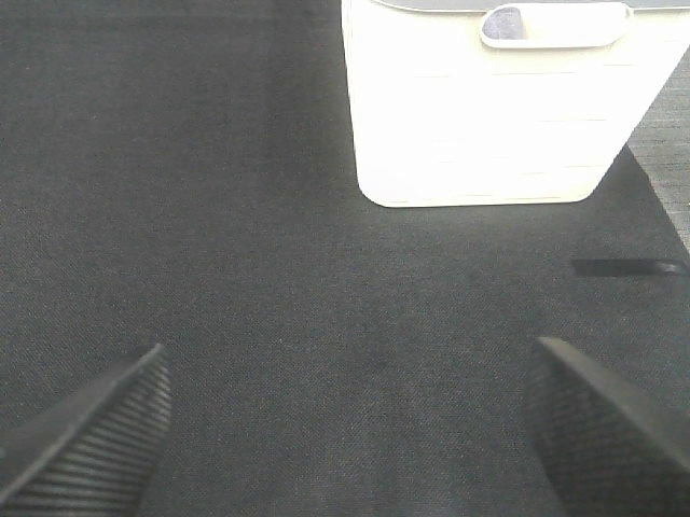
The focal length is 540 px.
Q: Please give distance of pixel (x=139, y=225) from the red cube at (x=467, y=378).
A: This image doesn't seem to have a red cube in it.
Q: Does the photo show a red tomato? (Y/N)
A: N
Q: Find a short dark strip. Give the pixel, then the depth in cm.
A: (x=625, y=266), 43.9 centimetres
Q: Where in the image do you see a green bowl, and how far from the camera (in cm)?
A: I'd need a view that shows the green bowl, and this one doesn't.
Q: I'd like the distance from the camera to pixel (x=136, y=217).
A: around 45.9 centimetres
